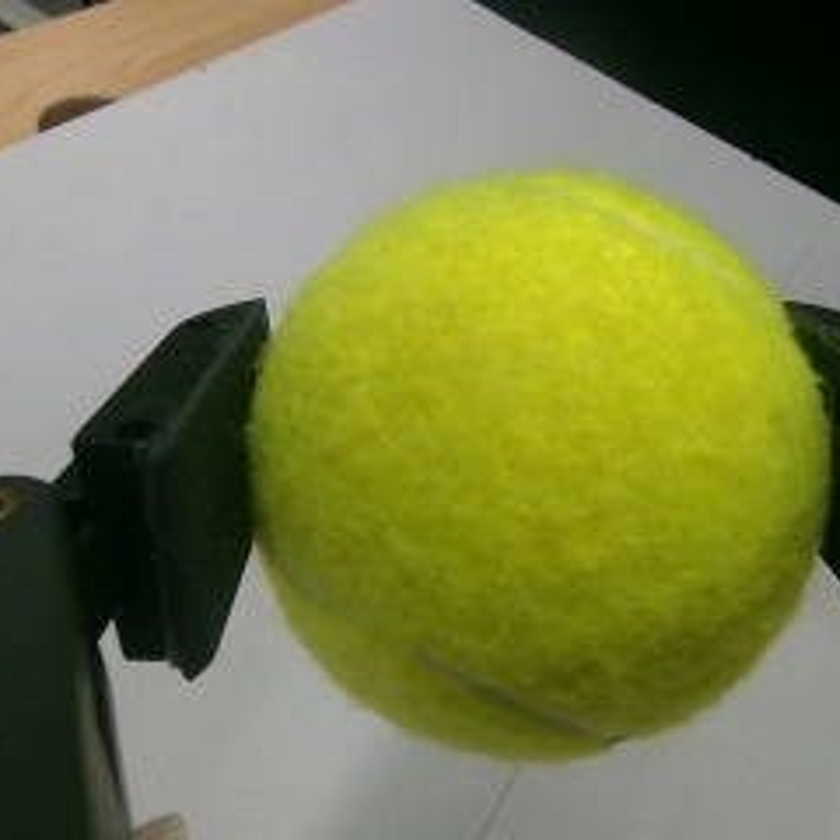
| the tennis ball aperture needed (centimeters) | 6.8 |
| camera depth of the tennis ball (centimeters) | 7.6 |
